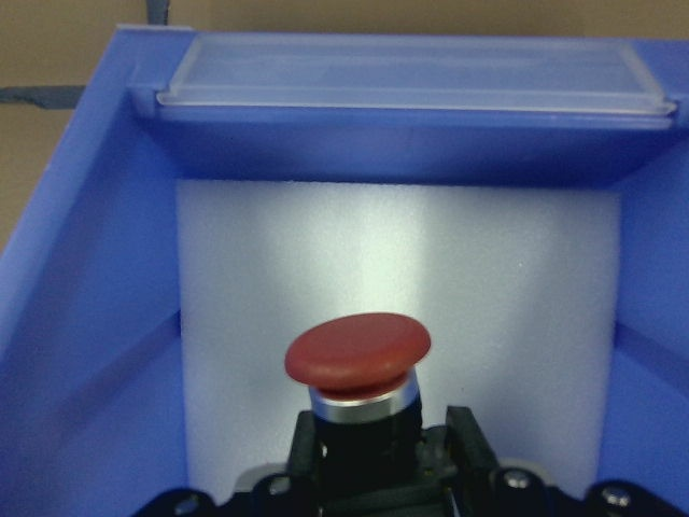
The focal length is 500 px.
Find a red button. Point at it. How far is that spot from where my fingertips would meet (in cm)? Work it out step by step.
Where the fingertips would meet: pixel (383, 438), depth ≈ 16.0 cm
Red button: pixel (357, 354), depth ≈ 13.9 cm
Forward = object depth - fingertip depth = 13.9 - 16.0 = -2.1 cm
Right of the fingertips ≈ -0.9 cm
Down from the fingertips ≈ -3.1 cm
Distance = sqrt(forward^2 + right^2 + down^2) = sqrt((-2.1)^2 + (-0.9)^2 + (-3.1)^2) = 3.9 cm
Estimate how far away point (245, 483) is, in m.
0.12
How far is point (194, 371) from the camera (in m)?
0.21
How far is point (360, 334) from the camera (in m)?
0.15
